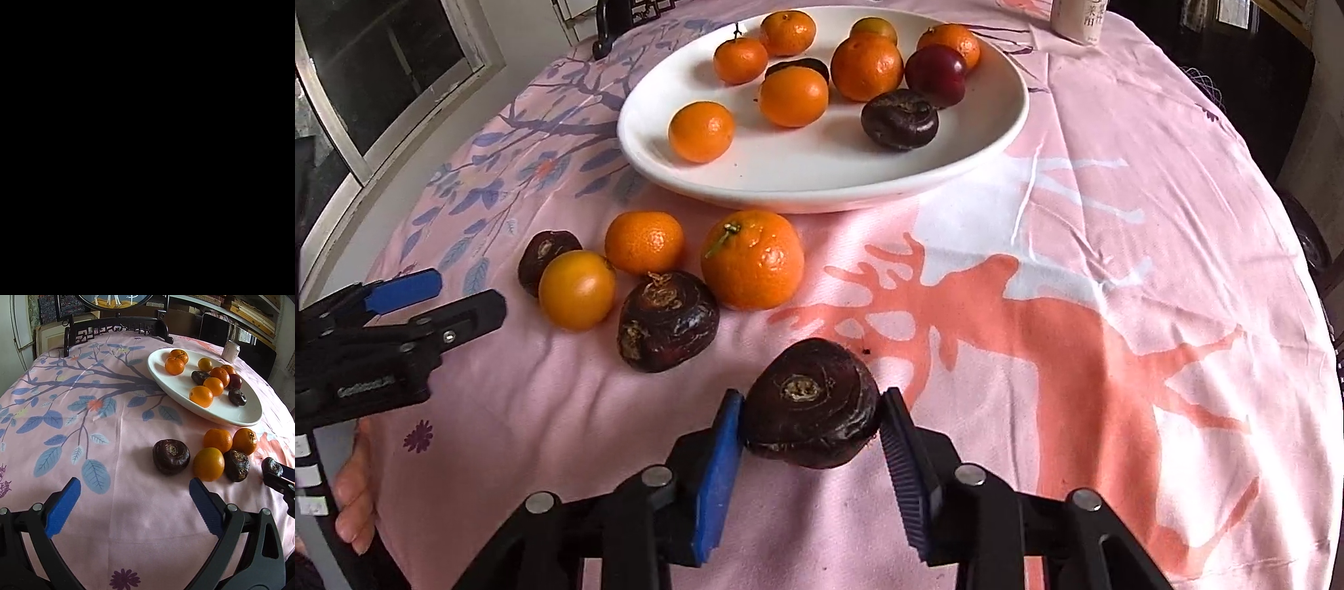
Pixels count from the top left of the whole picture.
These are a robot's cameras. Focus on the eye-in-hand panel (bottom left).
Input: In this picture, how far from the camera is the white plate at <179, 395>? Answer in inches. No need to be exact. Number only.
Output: 7
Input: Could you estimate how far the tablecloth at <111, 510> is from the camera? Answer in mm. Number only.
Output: 117
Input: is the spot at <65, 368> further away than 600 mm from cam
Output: nope
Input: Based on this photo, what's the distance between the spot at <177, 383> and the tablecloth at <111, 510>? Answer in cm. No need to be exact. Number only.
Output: 23
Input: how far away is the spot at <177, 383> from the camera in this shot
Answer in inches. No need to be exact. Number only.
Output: 9
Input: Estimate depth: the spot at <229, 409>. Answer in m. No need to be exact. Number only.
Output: 0.22
